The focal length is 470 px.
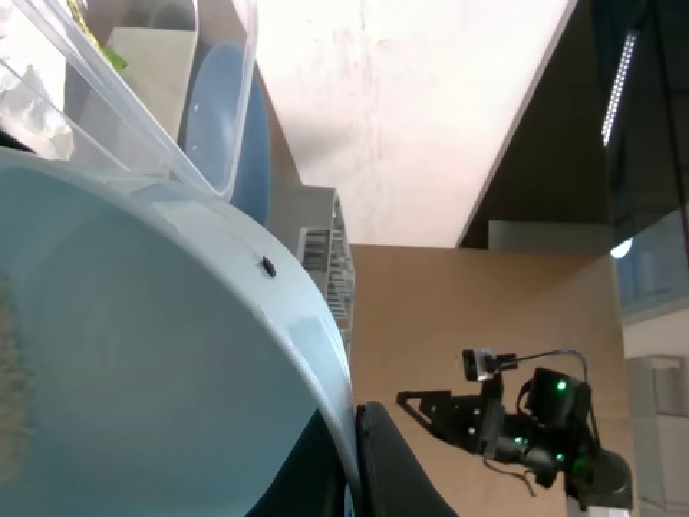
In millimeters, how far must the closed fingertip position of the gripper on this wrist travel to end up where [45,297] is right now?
92

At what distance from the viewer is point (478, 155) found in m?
0.790

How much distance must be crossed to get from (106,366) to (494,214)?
1.148 m

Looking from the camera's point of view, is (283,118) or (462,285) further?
(462,285)

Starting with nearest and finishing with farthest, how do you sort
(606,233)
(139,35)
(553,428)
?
(139,35)
(553,428)
(606,233)

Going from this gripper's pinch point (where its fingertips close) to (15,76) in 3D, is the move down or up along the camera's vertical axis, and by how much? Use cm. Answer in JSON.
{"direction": "up", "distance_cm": 9.3}

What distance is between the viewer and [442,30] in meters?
0.519

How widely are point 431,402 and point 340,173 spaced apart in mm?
474

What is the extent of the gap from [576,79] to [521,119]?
118mm

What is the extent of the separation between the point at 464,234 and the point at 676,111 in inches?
54.35

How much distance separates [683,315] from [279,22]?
241.3 cm

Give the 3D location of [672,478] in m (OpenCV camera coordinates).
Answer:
(1.516, 1.019, 2.130)

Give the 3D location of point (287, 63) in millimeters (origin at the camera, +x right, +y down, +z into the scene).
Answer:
(-72, -246, 589)

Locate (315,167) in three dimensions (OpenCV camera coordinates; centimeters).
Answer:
(-5.5, -16.9, 86.5)

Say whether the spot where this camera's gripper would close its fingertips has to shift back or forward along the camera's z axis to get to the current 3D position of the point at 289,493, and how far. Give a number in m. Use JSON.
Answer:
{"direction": "back", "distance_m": 0.037}

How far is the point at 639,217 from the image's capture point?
7.326 ft

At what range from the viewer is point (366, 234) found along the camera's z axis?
1.217 meters

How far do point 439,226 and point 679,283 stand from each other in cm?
172.6

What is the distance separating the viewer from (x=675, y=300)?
221.2cm

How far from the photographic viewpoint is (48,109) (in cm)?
16.7

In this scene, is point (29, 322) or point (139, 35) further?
point (139, 35)

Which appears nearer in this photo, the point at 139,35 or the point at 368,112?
the point at 139,35

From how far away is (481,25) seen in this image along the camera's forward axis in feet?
1.663

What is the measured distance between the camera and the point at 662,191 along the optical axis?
2087mm

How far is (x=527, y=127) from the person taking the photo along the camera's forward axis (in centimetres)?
71.7

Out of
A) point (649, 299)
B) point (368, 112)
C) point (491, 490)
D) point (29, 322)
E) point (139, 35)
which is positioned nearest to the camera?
point (29, 322)

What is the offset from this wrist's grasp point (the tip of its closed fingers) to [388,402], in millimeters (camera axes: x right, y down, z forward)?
(109, 325, 1063)
